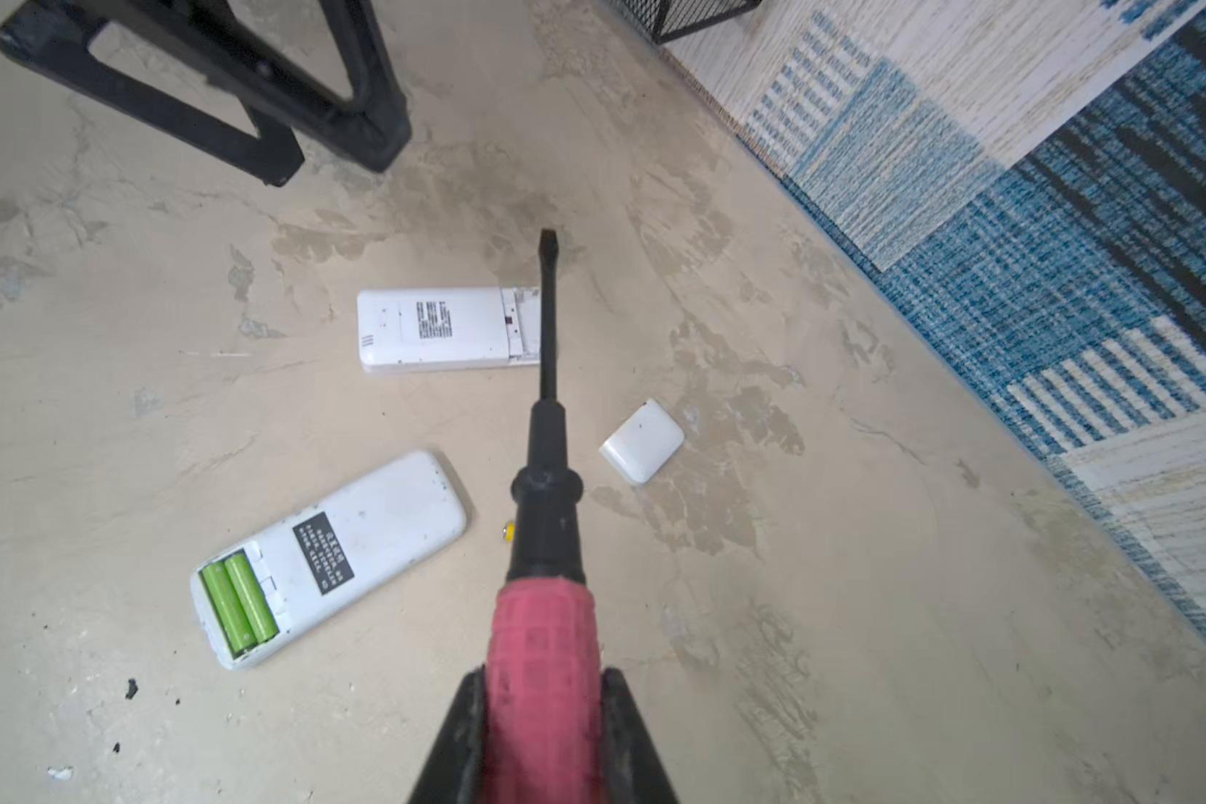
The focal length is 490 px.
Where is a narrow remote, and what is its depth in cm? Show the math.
Position in the image: (370, 526)
Opposite edges: (300, 511), (355, 602)
Span in the image = sqrt((355 - 300)^2 + (602 - 511)^2) = 106 px
True span ≈ 5.3 cm
Distance from the camera = focal length * true span / span in the image = 490 * 5.3 / 106 = 24.5 cm
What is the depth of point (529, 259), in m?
0.374
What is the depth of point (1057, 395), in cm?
41.5
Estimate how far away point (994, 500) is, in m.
0.388
